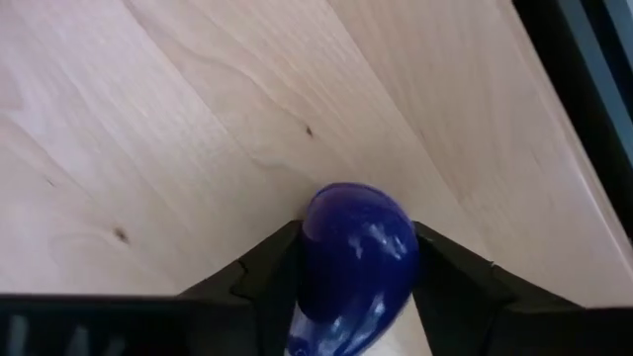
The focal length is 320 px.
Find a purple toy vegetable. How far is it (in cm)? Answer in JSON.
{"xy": [358, 261], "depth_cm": 8.0}
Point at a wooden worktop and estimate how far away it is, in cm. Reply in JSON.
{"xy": [199, 119], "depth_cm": 9.1}
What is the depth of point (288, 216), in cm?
10.1
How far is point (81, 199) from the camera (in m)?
0.09
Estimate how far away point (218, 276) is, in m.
0.07
